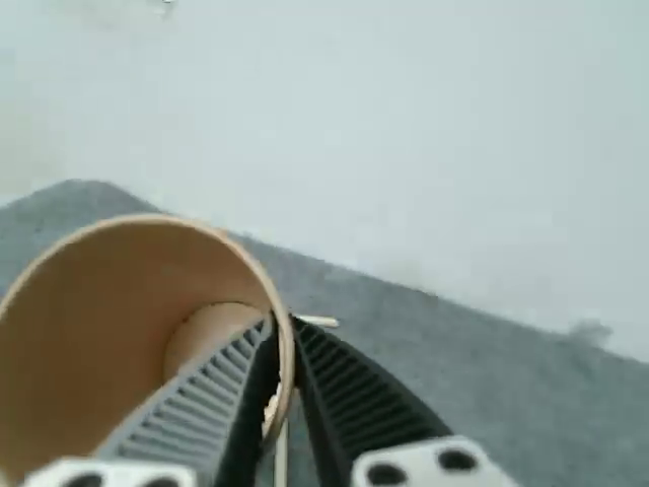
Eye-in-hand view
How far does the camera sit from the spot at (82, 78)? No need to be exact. Maybe 434 mm.
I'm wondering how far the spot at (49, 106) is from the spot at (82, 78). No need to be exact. Roughly 65 mm.
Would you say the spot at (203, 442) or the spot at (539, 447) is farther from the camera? Probably the spot at (539, 447).
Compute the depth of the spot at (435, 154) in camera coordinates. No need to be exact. Roughly 348 mm from the viewpoint.
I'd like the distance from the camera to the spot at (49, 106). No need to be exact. Somewhere near 470 mm.
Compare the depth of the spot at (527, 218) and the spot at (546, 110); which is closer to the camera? The spot at (546, 110) is nearer.
